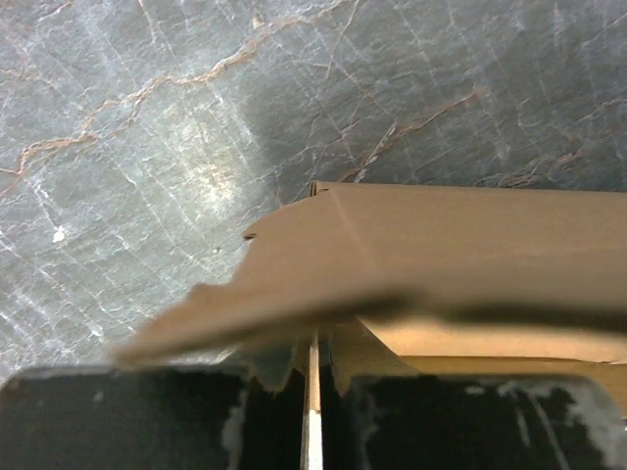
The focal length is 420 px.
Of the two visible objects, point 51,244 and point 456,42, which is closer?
point 456,42

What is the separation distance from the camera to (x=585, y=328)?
170mm

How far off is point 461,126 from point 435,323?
7.7cm

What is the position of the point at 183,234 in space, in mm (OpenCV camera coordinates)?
(-49, 0, 160)

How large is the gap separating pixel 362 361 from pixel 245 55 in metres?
0.105

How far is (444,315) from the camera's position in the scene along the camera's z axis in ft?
0.549

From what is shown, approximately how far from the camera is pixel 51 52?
0.134 meters

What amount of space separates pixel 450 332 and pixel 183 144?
12.5 centimetres

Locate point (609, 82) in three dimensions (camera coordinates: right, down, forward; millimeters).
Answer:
(103, -53, 144)

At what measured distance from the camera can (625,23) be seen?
0.137 metres

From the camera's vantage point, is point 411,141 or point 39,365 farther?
point 39,365

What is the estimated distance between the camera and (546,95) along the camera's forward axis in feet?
0.476

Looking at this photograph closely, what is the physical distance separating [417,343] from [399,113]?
92 millimetres

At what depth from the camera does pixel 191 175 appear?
5.97 inches

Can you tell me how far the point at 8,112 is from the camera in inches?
5.54

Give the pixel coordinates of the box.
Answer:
(506, 246)

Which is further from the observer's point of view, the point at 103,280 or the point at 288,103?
the point at 103,280

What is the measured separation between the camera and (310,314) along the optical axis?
0.109 m
